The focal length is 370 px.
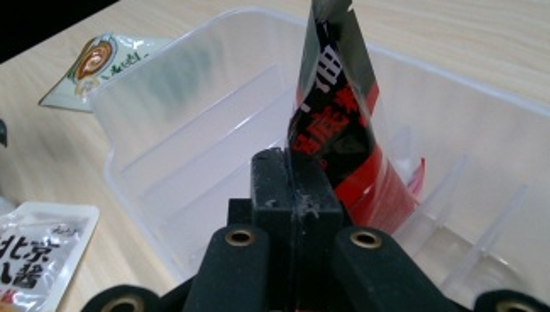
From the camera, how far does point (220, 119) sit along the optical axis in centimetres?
23.3

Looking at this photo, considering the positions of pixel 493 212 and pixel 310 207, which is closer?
pixel 310 207

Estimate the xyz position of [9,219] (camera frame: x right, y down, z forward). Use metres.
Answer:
(-0.196, 0.047, 0.255)

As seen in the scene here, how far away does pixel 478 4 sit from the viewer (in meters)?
0.368

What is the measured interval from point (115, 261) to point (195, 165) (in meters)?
0.087

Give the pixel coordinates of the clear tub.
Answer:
(166,117)

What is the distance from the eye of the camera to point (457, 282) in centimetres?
19.9

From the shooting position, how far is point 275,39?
244 millimetres

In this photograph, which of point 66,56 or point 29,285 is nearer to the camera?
point 29,285

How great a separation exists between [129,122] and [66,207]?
0.322 feet

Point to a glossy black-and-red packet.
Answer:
[335, 117]

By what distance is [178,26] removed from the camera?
444mm

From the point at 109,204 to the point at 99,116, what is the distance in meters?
0.083

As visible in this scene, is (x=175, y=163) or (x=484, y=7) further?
(x=484, y=7)

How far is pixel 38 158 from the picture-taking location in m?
0.319

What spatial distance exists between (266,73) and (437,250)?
147 millimetres

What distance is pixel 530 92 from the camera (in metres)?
0.281

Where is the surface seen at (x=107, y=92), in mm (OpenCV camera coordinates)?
(-101, -38, 214)

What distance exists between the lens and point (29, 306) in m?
0.211
